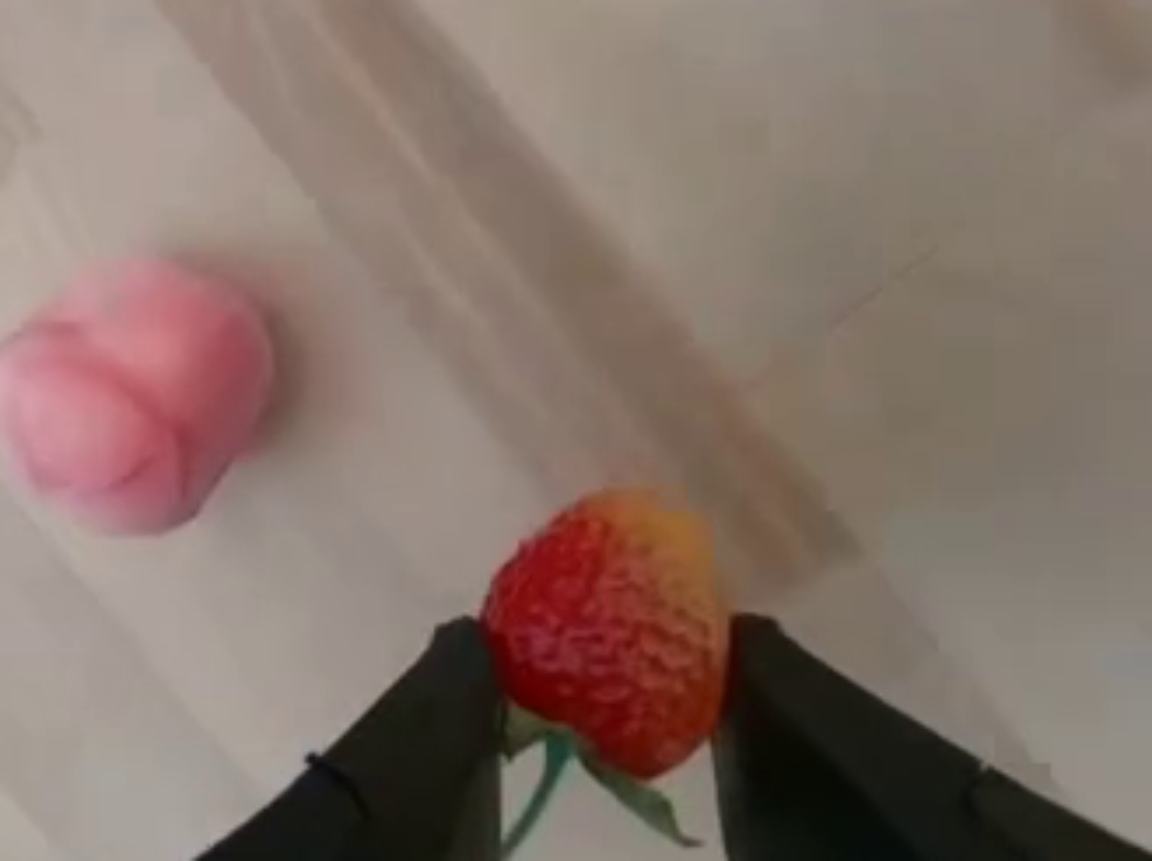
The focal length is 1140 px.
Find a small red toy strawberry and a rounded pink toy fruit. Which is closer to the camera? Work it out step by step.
Small red toy strawberry: pixel (604, 628), depth: about 9.5 cm
Rounded pink toy fruit: pixel (131, 393), depth: about 12.2 cm
Depths: 9.5 < 12.2
Closer to the camera: small red toy strawberry
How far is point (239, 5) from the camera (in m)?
0.125
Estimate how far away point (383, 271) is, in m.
0.129
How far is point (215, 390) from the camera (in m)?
0.126
